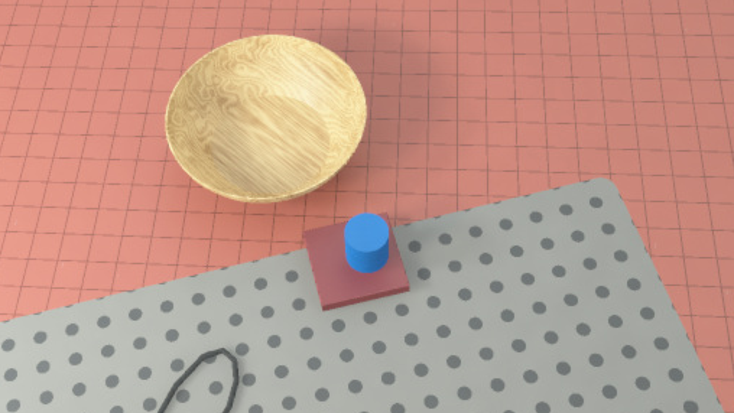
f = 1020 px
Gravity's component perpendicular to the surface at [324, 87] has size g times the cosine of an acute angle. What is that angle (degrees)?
50 degrees
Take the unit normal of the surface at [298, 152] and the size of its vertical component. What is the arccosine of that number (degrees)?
0 degrees
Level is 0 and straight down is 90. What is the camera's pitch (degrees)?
59 degrees
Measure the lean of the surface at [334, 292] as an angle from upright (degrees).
90 degrees
